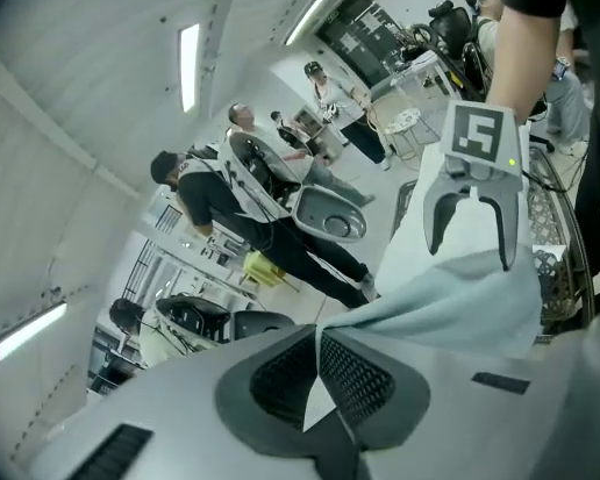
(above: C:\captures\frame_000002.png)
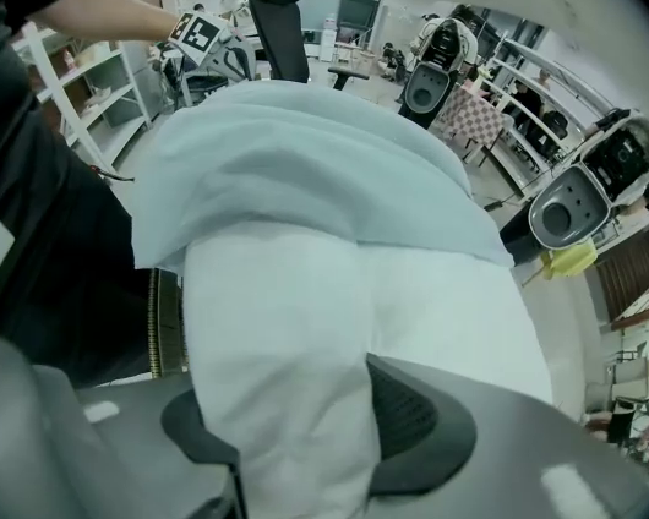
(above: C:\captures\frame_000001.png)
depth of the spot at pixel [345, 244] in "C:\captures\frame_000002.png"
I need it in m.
1.96m
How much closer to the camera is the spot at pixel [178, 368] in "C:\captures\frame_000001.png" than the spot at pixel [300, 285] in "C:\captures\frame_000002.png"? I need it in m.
2.07m
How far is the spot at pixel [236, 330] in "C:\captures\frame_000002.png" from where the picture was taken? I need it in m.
0.99m
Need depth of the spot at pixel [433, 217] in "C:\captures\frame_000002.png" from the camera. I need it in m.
0.21m
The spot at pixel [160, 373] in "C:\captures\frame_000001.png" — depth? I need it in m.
0.17m
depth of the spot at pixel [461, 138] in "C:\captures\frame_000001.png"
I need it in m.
2.17m
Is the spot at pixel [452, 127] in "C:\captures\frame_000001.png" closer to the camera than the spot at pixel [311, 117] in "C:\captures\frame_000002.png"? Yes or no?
Yes
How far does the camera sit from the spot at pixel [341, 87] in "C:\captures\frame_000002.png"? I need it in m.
1.49m
